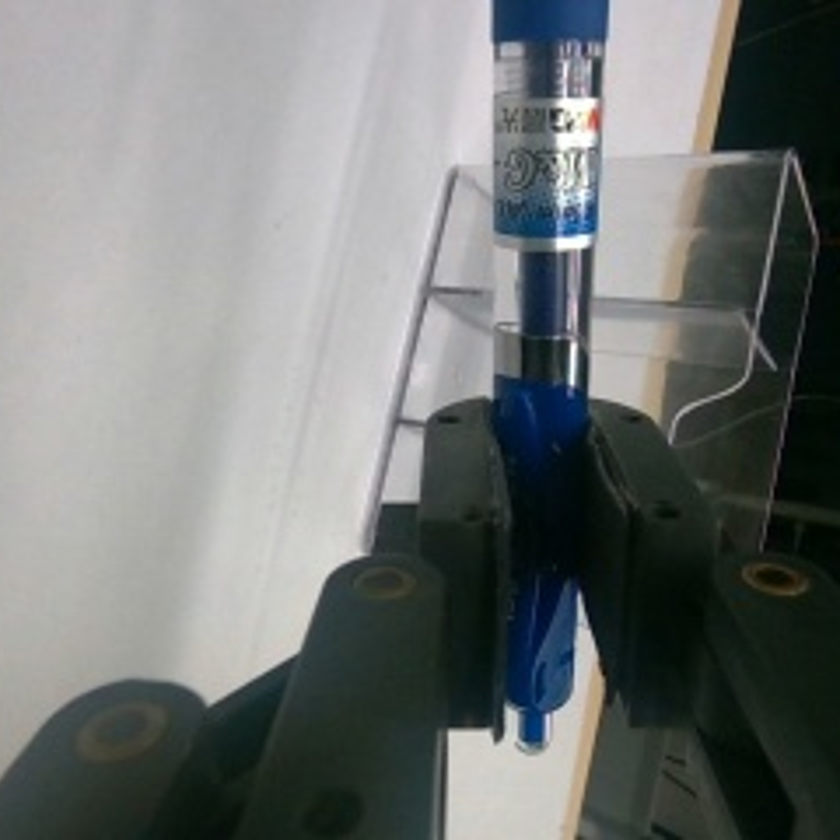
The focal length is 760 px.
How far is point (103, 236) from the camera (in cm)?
14.6
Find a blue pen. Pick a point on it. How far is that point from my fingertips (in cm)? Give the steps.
Where the fingertips would meet: pixel (524, 463), depth: about 11.2 cm
Blue pen: pixel (551, 316), depth: about 9.1 cm
Ahead = object depth - fingertip depth = 9.1 - 11.2 = -2.1 cm
Right of the fingertips: about 0.2 cm
Down from the fingertips: about -1.9 cm
Total distance = sqrt(ahead^2 + right^2 + down^2) = sqrt((-2.1)^2 + 0.2^2 + (-1.9)^2) = 2.8 cm
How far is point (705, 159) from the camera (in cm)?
19.6
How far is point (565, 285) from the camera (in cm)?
8.9
